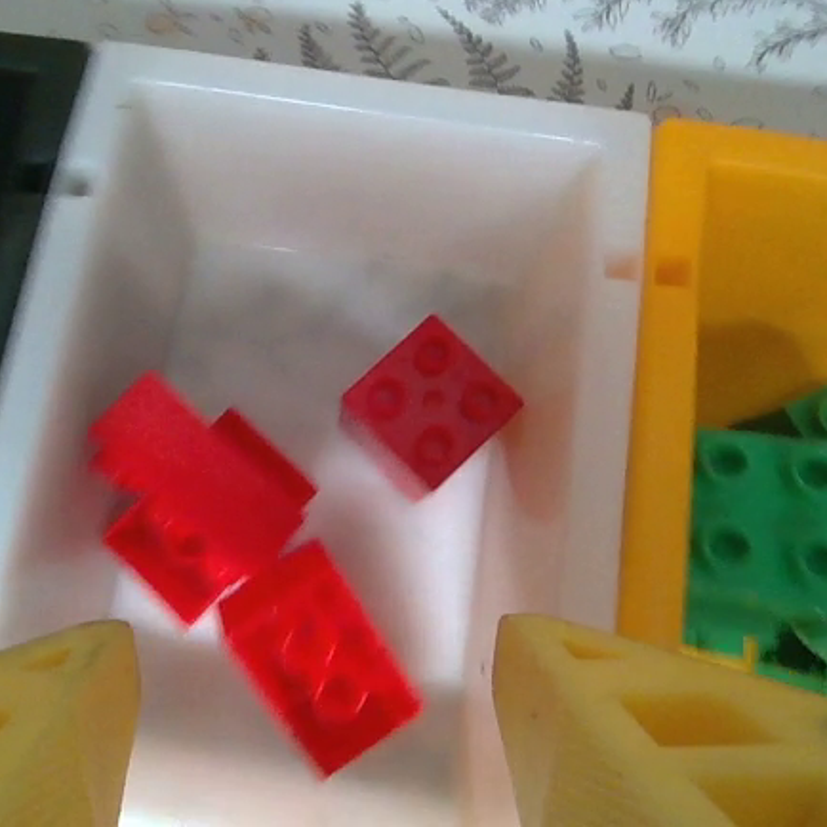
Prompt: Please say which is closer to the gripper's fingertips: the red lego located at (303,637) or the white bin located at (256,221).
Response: The red lego

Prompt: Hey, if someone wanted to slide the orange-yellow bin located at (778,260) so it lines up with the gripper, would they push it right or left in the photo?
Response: Left

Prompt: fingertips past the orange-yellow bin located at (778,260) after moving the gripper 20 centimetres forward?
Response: Yes

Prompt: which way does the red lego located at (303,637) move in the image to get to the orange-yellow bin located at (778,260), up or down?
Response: Up

